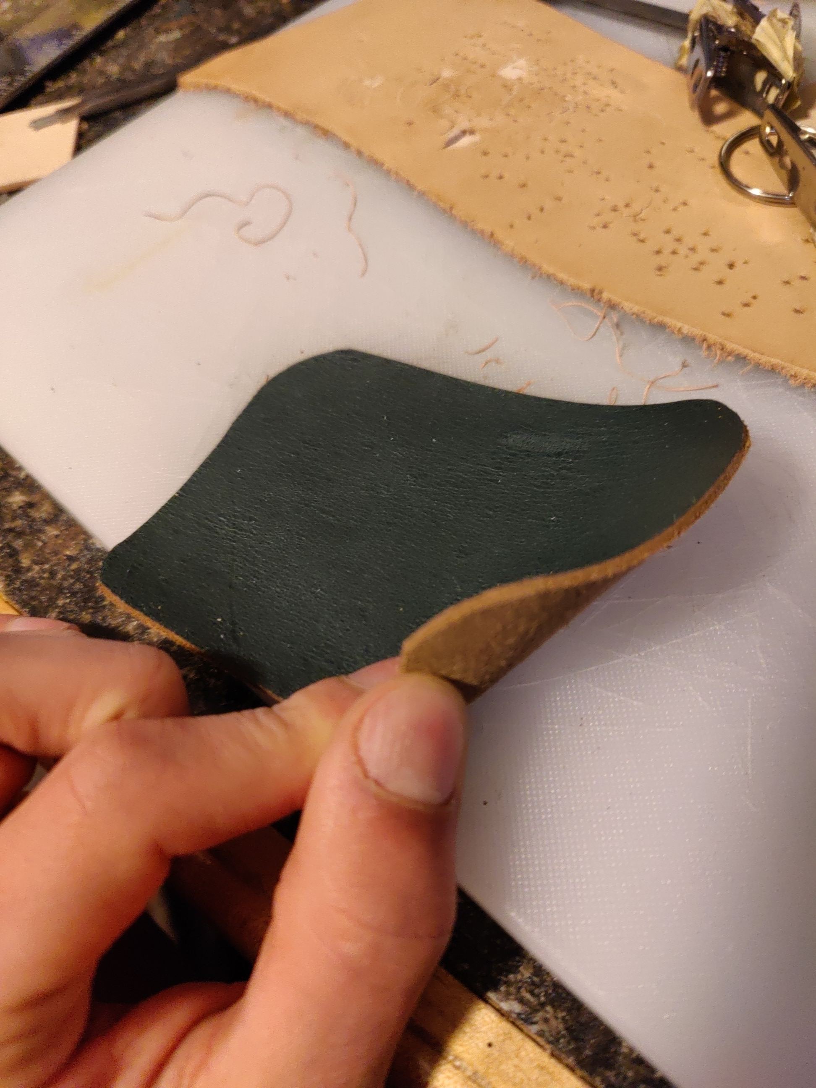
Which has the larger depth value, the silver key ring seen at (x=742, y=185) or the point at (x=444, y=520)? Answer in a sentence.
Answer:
Of the silver key ring seen at (x=742, y=185) and the point at (x=444, y=520), the camera is farther from the silver key ring seen at (x=742, y=185).
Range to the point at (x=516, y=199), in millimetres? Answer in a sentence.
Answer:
The camera is separated from the point at (x=516, y=199) by 241 millimetres.
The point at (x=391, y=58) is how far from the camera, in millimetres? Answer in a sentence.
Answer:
Measured from the camera, the point at (x=391, y=58) is 271 millimetres away.
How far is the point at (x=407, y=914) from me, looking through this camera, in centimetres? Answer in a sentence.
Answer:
In camera coordinates, the point at (x=407, y=914) has a depth of 14.4 centimetres.
